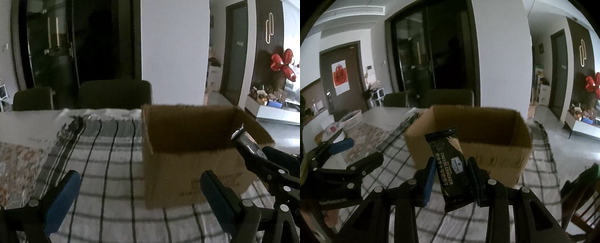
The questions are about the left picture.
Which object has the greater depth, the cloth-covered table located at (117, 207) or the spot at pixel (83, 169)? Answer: The spot at pixel (83, 169)
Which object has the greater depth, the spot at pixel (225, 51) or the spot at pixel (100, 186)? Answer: The spot at pixel (225, 51)
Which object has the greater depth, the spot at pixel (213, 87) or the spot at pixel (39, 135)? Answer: The spot at pixel (213, 87)
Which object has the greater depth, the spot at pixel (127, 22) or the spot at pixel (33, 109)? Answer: The spot at pixel (127, 22)
